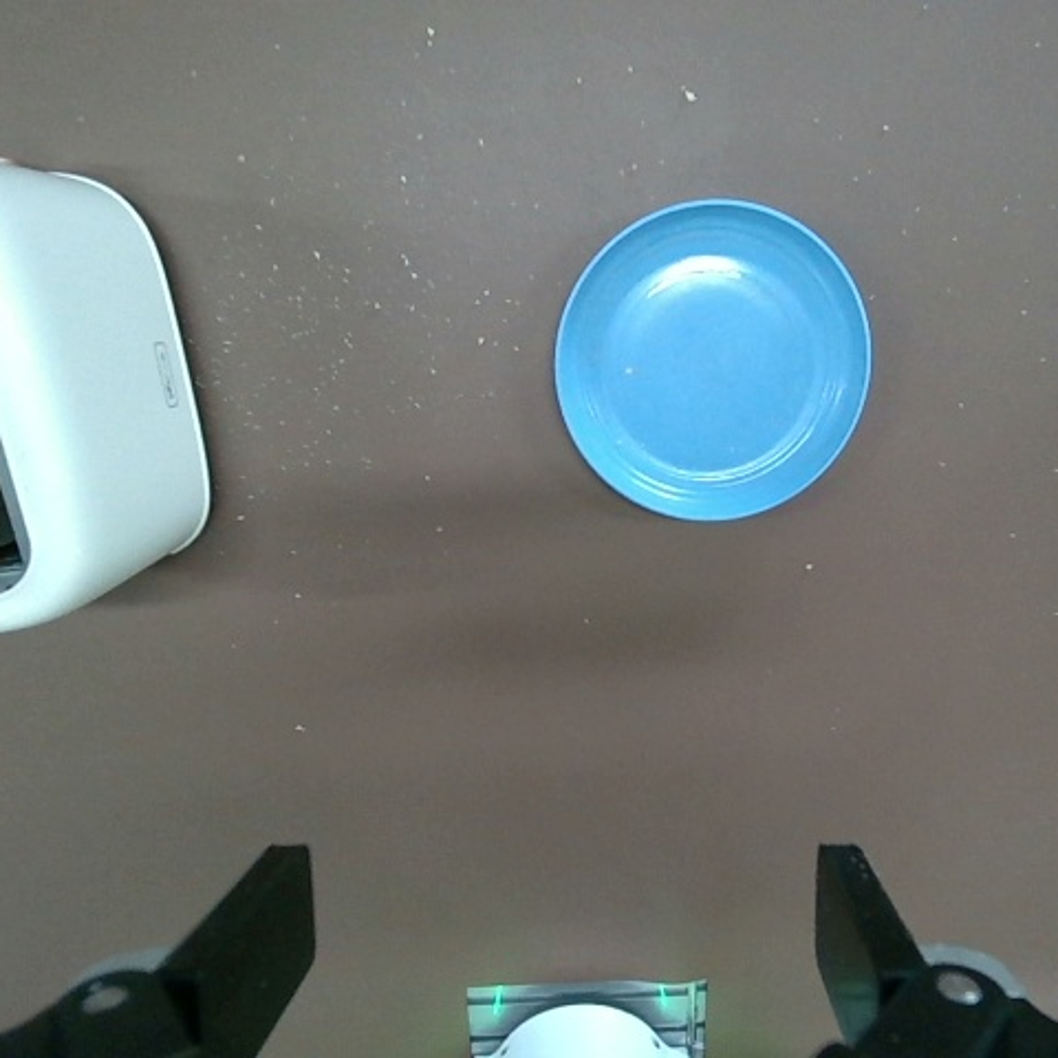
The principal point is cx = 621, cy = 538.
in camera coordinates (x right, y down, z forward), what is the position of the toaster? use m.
-0.262, -0.035, 0.393
